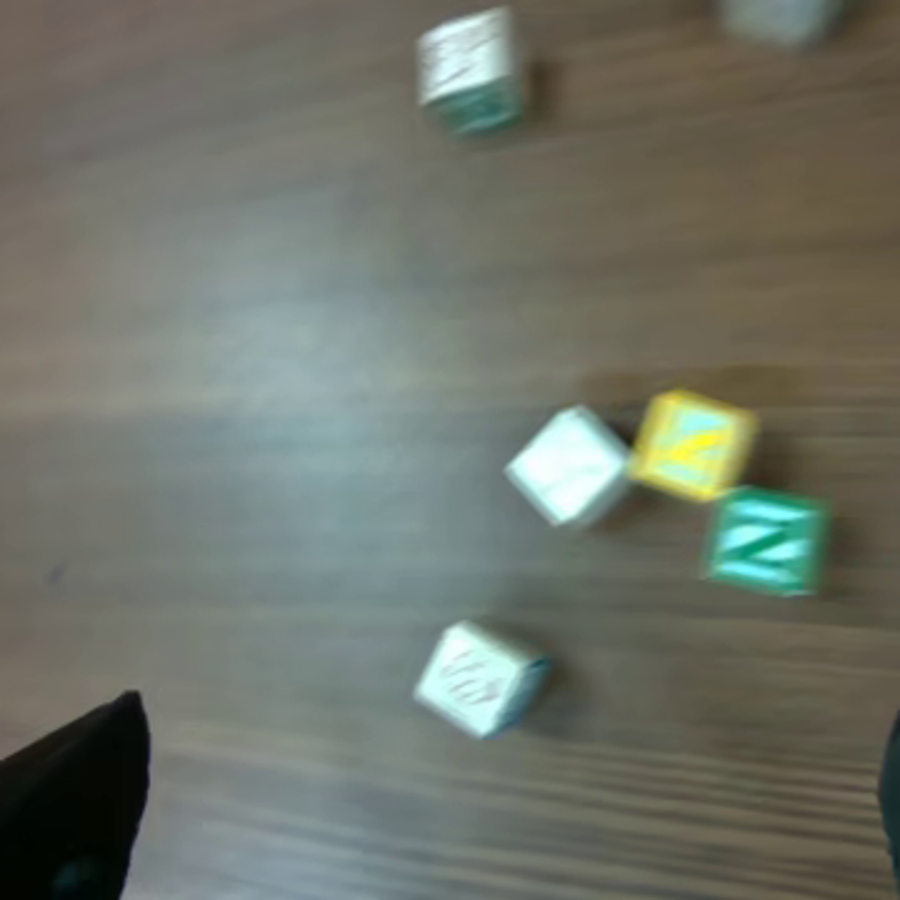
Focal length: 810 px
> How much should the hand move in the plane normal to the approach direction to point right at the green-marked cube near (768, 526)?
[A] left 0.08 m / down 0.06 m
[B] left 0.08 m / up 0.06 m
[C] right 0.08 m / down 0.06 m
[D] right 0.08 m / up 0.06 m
C
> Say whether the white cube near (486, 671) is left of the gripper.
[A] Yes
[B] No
A
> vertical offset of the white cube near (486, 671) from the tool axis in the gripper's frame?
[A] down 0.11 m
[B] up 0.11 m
A
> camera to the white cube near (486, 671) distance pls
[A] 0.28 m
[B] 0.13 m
A
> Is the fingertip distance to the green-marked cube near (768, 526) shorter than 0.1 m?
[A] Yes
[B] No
B
